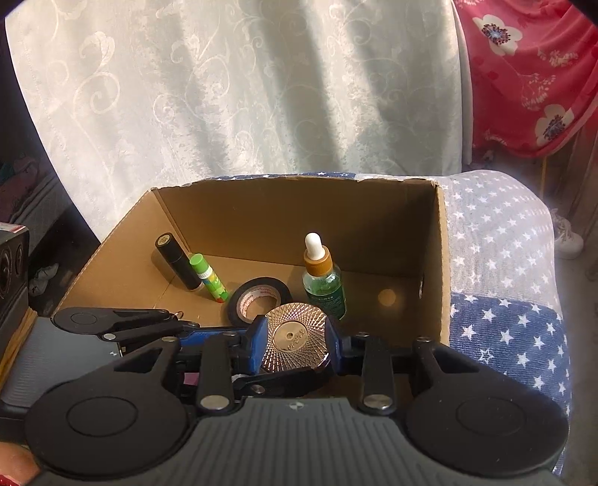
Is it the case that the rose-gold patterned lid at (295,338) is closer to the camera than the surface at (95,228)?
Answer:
Yes.
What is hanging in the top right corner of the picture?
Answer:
Red fabric with white flowers
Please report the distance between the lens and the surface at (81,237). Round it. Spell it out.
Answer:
One hundred fifty-one centimetres.
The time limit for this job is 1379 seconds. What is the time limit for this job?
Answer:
1379 seconds
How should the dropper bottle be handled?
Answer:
Grip its body gently and keep it upright
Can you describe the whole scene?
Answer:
A black gripper holds a round, shiny, patterned object in front of an open cardboard box with several small items inside. The box rests on fabric printed with stars. A pale patterned curtain and a red floral cloth hang behind it.
